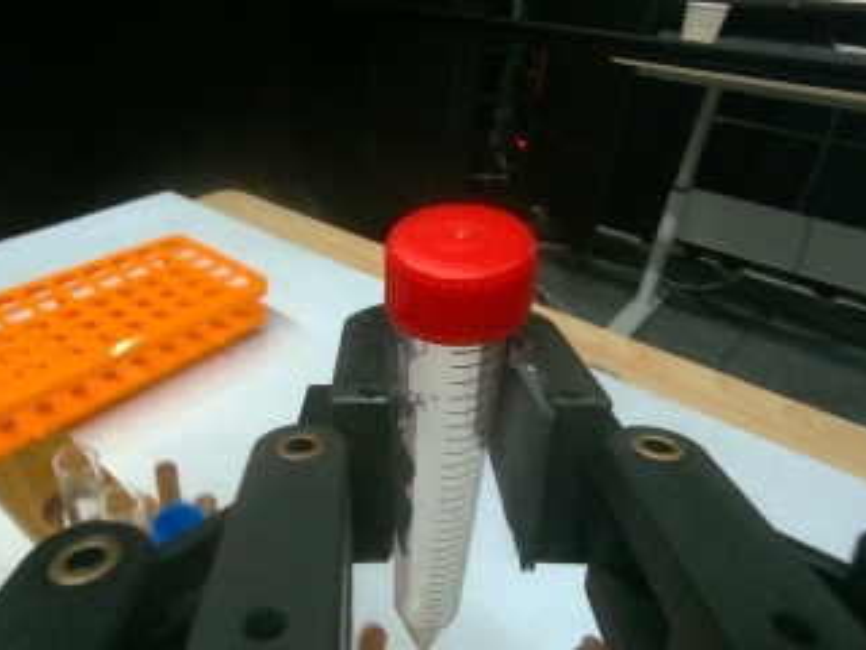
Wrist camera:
Operator: Real-world size check: is the end red-capped tube or the orange rack @ x=1, y=369 larger?
Robot: The orange rack.
Operator: Which way along the image's horizontal axis does the end red-capped tube need to go to meet the orange rack @ x=1, y=369? Reply with left or right.
Robot: Left.
Operator: Image-space vertical direction needed to move the end red-capped tube onto the orange rack @ x=1, y=369: up or down?
Robot: Down.
Operator: From the camera's point of view, does the orange rack @ x=1, y=369 need to move closer or farther to get to the end red-capped tube?
Robot: Closer.
